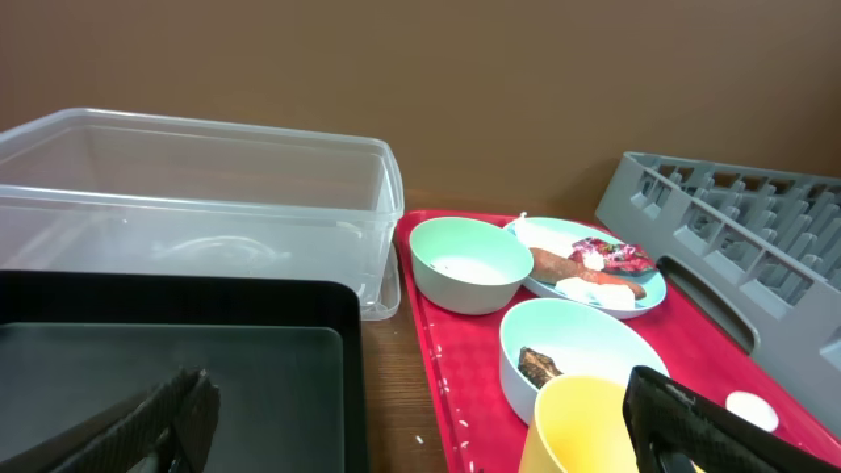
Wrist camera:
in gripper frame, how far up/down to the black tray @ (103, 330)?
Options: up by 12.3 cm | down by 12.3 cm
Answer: down by 12.3 cm
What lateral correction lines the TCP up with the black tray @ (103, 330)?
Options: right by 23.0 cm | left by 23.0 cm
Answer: left by 23.0 cm
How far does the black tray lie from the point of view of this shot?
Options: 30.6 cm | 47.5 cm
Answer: 30.6 cm
